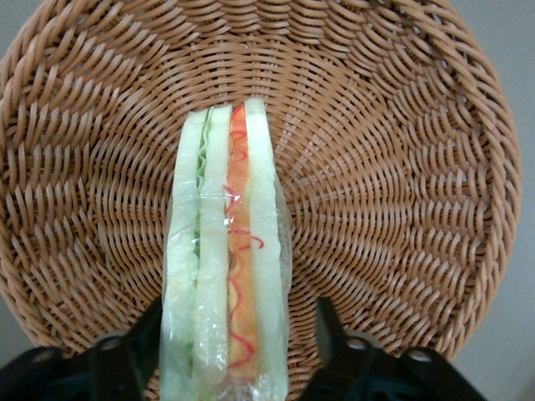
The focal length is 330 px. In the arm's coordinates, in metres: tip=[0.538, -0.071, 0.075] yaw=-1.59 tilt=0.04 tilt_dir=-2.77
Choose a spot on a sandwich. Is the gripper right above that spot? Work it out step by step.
Sandwich: pixel (225, 259)
Where the gripper would land: (245, 308)
Offset right in the image ≈ -0.007 m
Offset up in the image ≈ 0.035 m
Image right, in the arm's axes = (cos(yaw), sin(yaw)) = (cos(-1.59), sin(-1.59)) = (-0.019, -1.000)
Image up, in the arm's axes = (-sin(yaw), cos(yaw)) = (1.000, -0.019)
Move = offset right × image right + offset up × image up = -0.007 × (-0.019, -1.000) + 0.035 × (1.000, -0.019) = (0.035, 0.006) m
New position = tip + move = (0.538, -0.071) + (0.035, 0.006) = (0.573, -0.065) m
Length of the move = √(0.035² + 0.006²) = 0.036 m
Lined up (within 0.02 m)? 0.036 ≥ 0.02, so no
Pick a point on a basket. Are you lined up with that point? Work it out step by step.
Basket: pixel (401, 166)
Where the gripper would land: (245, 308)
Offset right in the image ≈ 0.102 m
Offset up in the image ≈ 0.065 m
Image right, in the arm's axes = (cos(yaw), sin(yaw)) = (cos(-1.59), sin(-1.59)) = (-0.019, -1.000)
Image up, in the arm's axes = (-sin(yaw), cos(yaw)) = (1.000, -0.019)
Move = offset right × image right + offset up × image up = 0.102 × (-0.019, -1.000) + 0.065 × (1.000, -0.019) = (0.063, -0.103) m
New position = tip + move = (0.538, -0.071) + (0.063, -0.103) = (0.601, -0.174) m
Length of the move = √(0.063² + (-0.103)²) = 0.121 m
Lined up (within 0.02 m)? 0.121 ≥ 0.02, so no
